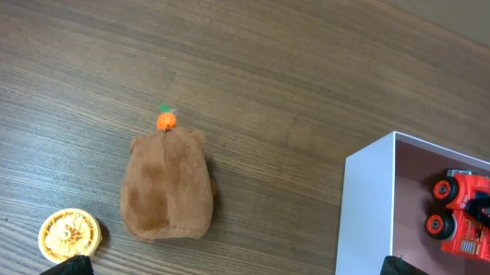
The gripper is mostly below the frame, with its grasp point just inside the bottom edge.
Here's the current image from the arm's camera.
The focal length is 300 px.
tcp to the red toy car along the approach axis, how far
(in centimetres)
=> It's 19.0 cm.
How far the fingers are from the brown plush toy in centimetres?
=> 16.9 cm from the fingertips.
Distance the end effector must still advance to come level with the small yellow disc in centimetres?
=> Around 14.6 cm to go.
